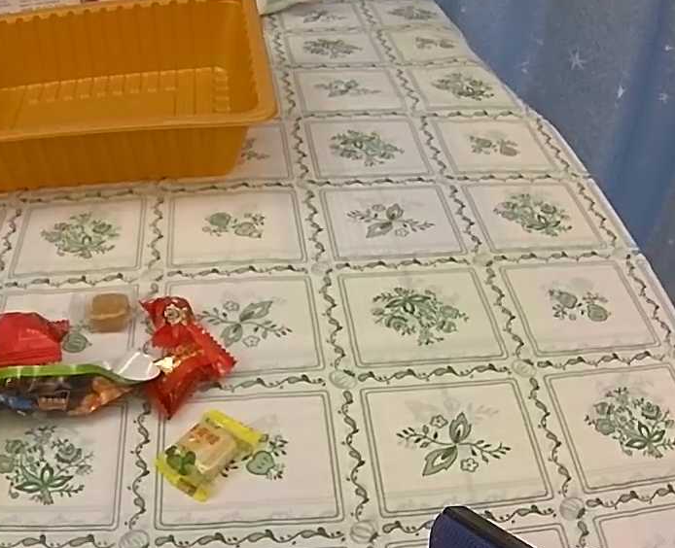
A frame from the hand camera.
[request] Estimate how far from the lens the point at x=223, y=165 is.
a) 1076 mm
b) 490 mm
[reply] b)
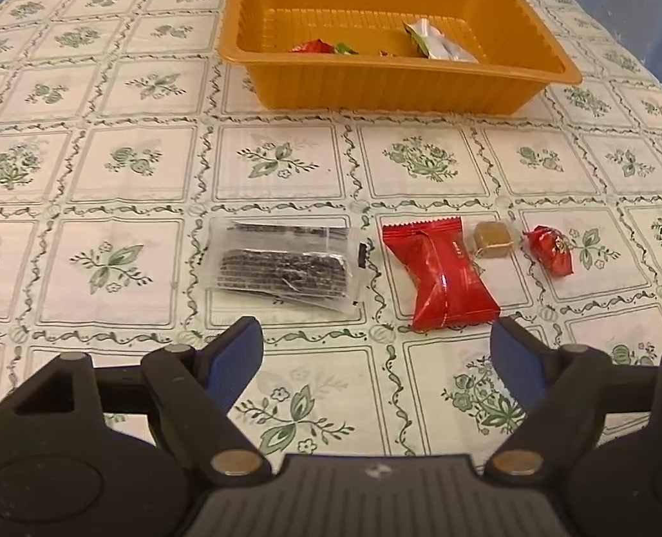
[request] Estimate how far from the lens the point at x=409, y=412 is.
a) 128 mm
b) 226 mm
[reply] b)
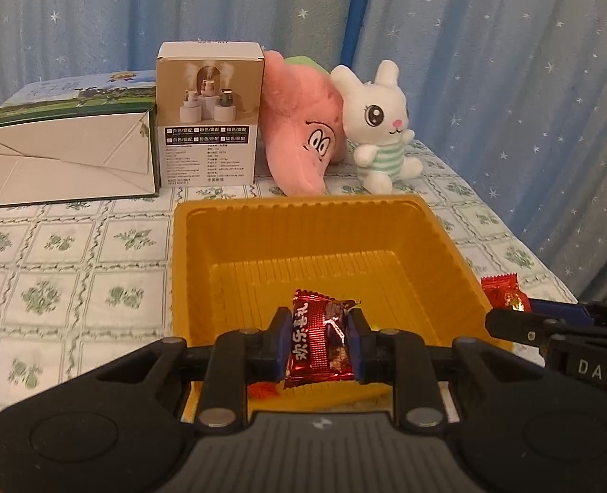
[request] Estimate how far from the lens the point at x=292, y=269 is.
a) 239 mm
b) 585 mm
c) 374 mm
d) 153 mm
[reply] c)
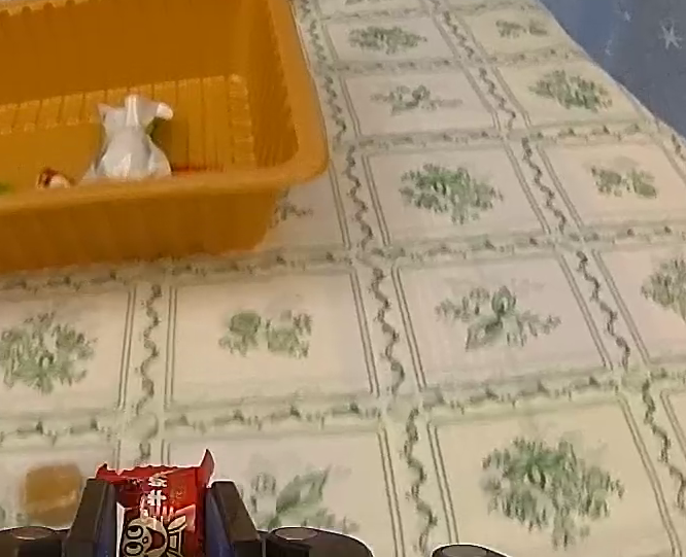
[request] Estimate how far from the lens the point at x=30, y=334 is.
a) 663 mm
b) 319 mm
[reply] b)
